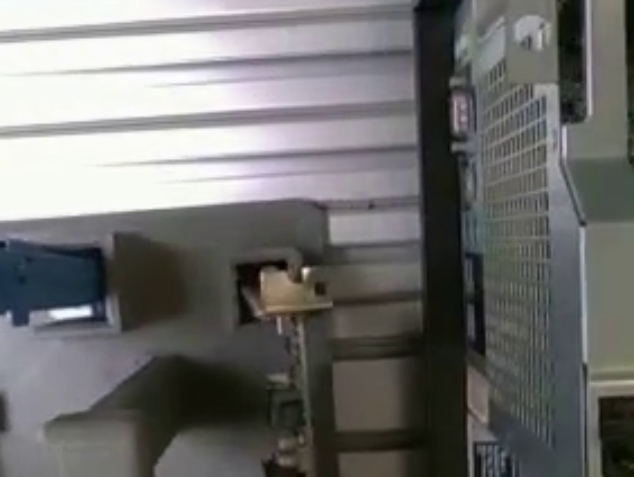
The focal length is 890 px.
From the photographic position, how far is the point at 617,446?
20.1cm

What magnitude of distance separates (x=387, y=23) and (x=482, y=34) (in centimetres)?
7.4

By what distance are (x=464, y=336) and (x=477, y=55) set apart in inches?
4.31

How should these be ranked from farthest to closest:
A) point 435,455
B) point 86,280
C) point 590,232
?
1. point 435,455
2. point 86,280
3. point 590,232

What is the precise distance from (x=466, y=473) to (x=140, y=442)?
167 mm

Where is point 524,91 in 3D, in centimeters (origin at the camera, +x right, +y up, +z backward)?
(5.7, 4.0, -24.8)

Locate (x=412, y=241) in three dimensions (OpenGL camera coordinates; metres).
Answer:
(0.040, -0.002, -0.370)

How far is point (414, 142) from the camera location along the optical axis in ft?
1.212

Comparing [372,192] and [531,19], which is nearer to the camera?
[531,19]

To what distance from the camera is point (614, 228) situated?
20.0cm

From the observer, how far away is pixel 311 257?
36.5 cm

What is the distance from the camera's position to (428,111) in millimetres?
349

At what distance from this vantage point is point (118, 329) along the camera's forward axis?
1.060 feet

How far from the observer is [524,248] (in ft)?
0.821

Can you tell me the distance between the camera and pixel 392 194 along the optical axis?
1.213 feet

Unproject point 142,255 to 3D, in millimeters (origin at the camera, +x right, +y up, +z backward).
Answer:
(-71, -7, -362)

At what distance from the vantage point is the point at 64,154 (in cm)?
36.8

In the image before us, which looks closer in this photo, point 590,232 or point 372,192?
point 590,232

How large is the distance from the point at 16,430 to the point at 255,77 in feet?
0.575

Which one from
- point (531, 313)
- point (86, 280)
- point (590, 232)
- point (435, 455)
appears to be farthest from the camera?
point (435, 455)

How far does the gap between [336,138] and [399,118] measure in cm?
2.7

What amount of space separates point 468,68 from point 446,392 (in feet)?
0.410
